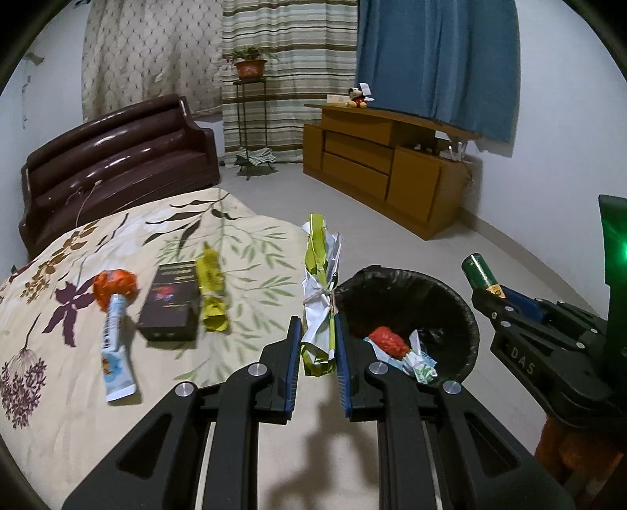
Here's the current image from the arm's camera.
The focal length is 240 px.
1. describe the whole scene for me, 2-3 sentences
A black gripper holds a crumpled green-and-silver wrapper near a bin with a black liner, and a second gripper on the right holds a green cylinder with a gold-coloured end. On the leaf-print cloth to the left are a tube, a dark box, a yellow wrapper and a crumpled orange-red wrapper. Behind are a sofa, a potted plant on a stand, a wooden cabinet and curtains.
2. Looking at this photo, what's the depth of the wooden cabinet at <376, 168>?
The distance from the camera to the wooden cabinet at <376, 168> is 143.5 centimeters.
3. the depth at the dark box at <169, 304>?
Measured from the camera, the dark box at <169, 304> is 18.6 centimeters away.
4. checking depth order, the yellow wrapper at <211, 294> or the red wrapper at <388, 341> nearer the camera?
Between the yellow wrapper at <211, 294> and the red wrapper at <388, 341>, the one that comes first in depth is the yellow wrapper.
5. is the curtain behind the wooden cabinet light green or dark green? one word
Blue
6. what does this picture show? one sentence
A room where a gripper is holding a crumpled foil wrapper beside a lined trash bin, with a few small items on a patterned cloth and furniture in the background.
